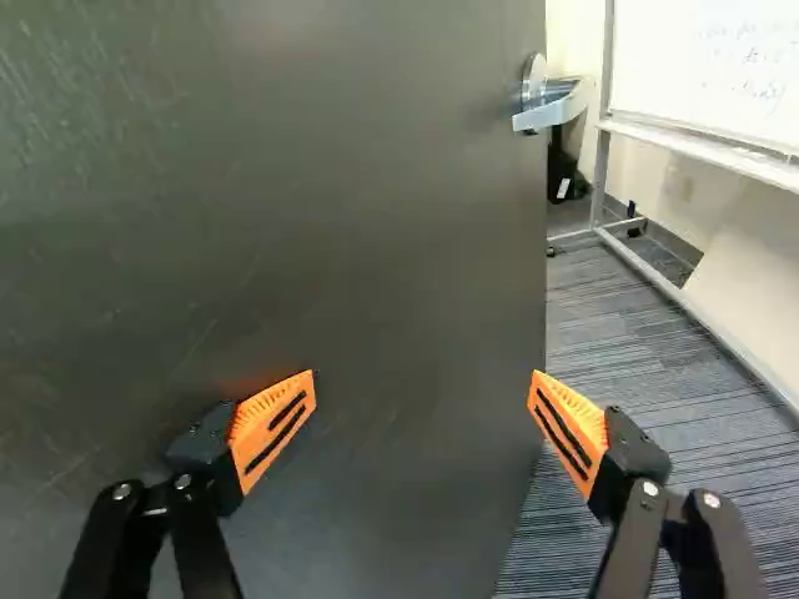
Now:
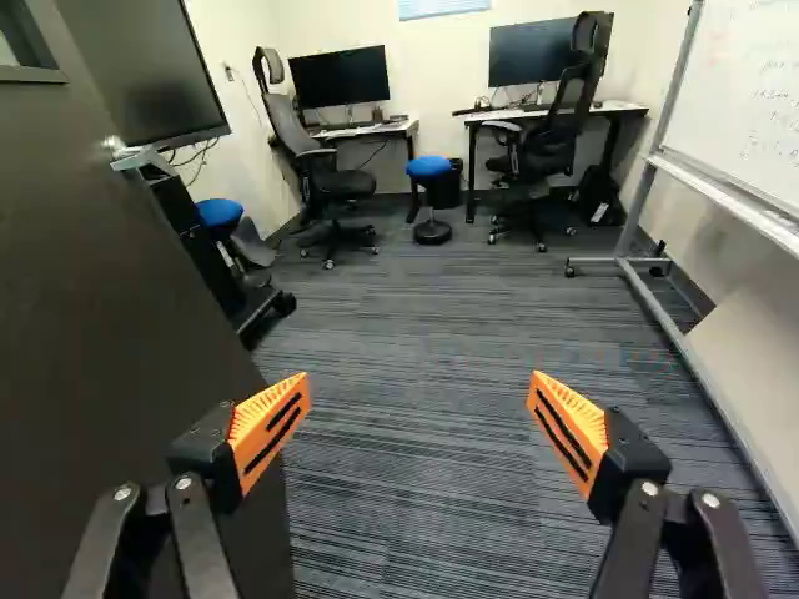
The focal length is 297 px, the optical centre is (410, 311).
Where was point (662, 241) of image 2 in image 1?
[631, 202]
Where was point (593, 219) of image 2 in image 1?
[559, 195]
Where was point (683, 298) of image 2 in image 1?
[668, 253]
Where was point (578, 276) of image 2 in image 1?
[559, 254]
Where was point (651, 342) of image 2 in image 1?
[649, 303]
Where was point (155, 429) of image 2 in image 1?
hidden
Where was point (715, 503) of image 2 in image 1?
on the gripper
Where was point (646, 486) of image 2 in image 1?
on the gripper
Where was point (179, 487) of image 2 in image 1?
on the gripper
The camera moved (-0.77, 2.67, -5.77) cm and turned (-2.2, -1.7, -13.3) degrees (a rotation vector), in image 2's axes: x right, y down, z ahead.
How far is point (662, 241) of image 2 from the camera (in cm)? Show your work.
Same point in image 1: (631, 202)
Lens distortion: small
With the camera's turn undone = (631, 202) rotated by (2.2, 1.7, 13.3) degrees = (669, 243)
Disparity in x = 669 - 662 = 7 px, too small to triangulate
Depth by eye ≈ 177.9 cm
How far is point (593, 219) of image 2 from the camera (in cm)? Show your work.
Same point in image 1: (559, 195)
Lens distortion: small
With the camera's turn undone = (559, 195) rotated by (2.2, 1.7, 13.3) degrees = (597, 220)
Disparity in x = 597 - 593 = 4 px, too small to triangulate
Depth by eye ≈ 227.6 cm
